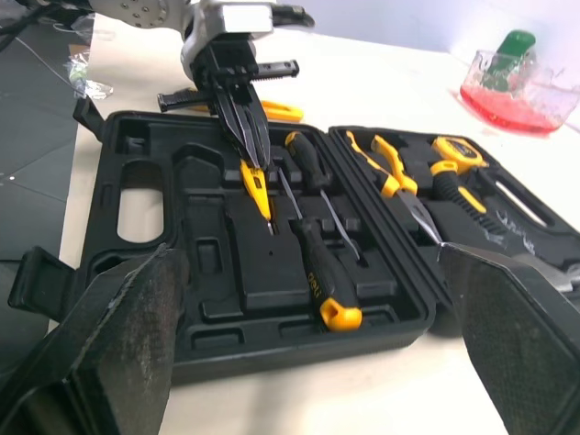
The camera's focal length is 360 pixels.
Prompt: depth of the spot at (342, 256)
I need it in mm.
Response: Its depth is about 236 mm.

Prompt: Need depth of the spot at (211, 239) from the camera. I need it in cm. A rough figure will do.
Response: I'd estimate 24 cm.

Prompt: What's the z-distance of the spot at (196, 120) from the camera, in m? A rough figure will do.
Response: Its depth is about 0.32 m.

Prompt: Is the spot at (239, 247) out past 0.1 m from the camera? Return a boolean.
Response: true

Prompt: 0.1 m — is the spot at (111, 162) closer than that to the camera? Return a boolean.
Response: false

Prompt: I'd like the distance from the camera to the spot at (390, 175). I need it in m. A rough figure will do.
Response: I'd say 0.31 m.

